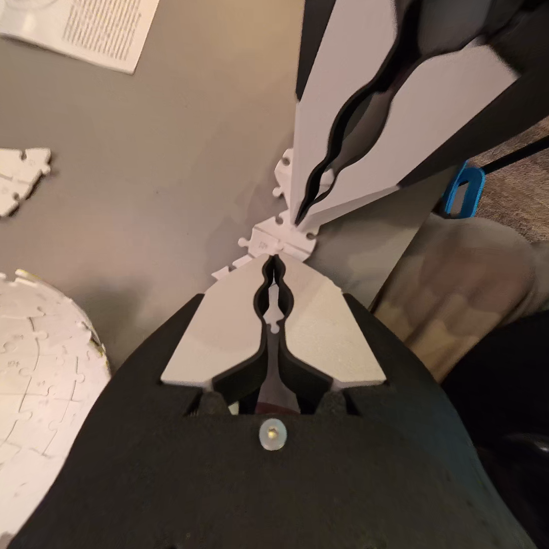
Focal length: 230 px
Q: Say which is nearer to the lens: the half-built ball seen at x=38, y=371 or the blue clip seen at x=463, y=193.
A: the half-built ball
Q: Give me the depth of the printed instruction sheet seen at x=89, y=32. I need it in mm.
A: ~161 mm
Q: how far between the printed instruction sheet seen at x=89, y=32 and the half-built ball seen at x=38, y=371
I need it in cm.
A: ~23.2 cm
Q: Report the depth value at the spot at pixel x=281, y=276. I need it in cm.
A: ~11.0 cm
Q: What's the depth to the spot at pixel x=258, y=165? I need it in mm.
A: ~157 mm
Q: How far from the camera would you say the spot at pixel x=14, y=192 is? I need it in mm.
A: ~155 mm
